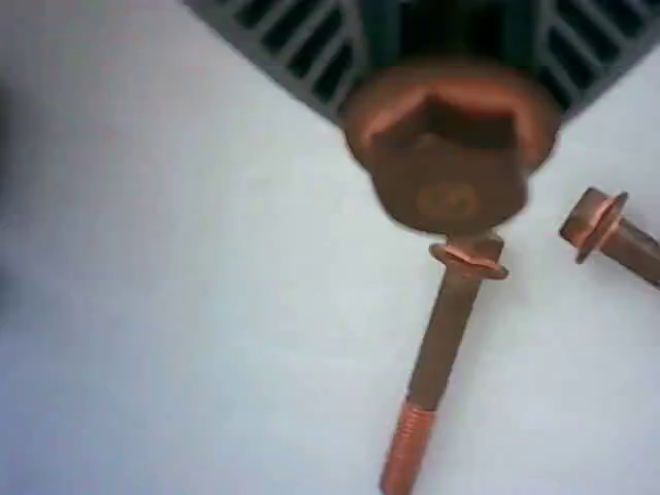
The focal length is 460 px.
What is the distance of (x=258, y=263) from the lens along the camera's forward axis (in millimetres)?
262

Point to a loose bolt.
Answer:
[443,362]

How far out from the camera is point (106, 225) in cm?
25.1

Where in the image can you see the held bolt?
(450, 154)

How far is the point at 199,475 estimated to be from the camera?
243 millimetres

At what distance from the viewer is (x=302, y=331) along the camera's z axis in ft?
0.857

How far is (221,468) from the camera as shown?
0.246 meters

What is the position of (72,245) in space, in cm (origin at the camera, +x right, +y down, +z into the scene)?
(-13.5, -0.1, 24.7)

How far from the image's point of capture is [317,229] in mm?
269

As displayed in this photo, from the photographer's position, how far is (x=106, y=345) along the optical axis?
0.801 ft

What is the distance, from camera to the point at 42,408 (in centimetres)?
23.5

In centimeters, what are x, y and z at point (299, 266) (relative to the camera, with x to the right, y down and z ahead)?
(-1.7, 1.1, 26.5)

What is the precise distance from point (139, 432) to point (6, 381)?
0.071 meters

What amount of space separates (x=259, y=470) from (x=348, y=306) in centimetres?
9.9

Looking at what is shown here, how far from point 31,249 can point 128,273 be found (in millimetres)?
50

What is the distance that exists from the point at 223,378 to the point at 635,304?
25.8cm
